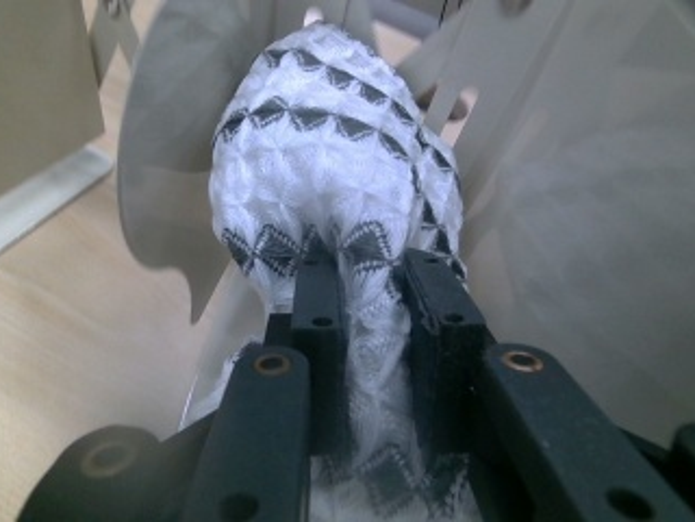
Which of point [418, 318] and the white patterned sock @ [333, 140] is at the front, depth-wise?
point [418, 318]
